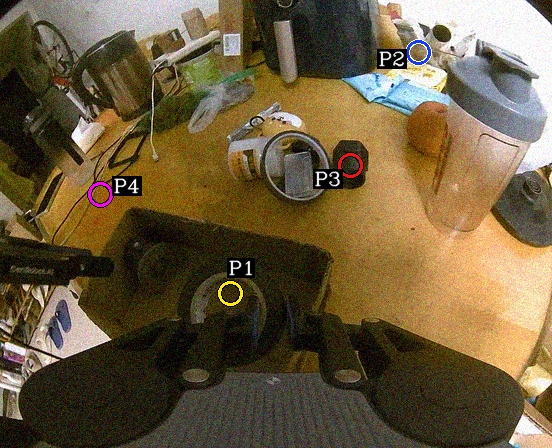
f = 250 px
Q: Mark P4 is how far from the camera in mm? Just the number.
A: 446
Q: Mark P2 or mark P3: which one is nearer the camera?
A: mark P3
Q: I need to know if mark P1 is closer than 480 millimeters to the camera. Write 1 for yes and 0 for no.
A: 1
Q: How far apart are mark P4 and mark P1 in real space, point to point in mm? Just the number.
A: 403
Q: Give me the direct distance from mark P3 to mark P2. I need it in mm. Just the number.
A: 360
